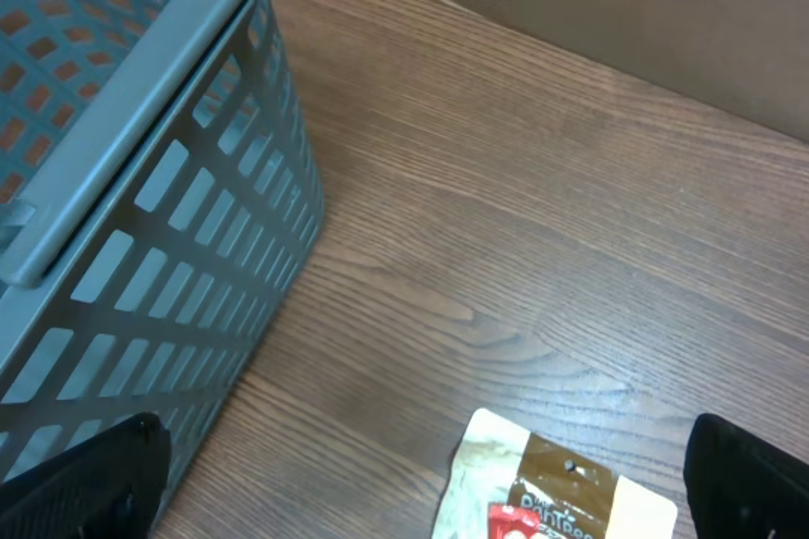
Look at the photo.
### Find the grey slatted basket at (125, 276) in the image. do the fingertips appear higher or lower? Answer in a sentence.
The fingertips are lower in the image.

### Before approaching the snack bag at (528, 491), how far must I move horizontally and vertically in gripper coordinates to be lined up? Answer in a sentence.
It's 7.5 cm right and 21.8 cm down in the gripper's frame.

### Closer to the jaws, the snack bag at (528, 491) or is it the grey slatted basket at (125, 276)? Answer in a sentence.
Pretty sure it's the grey slatted basket.

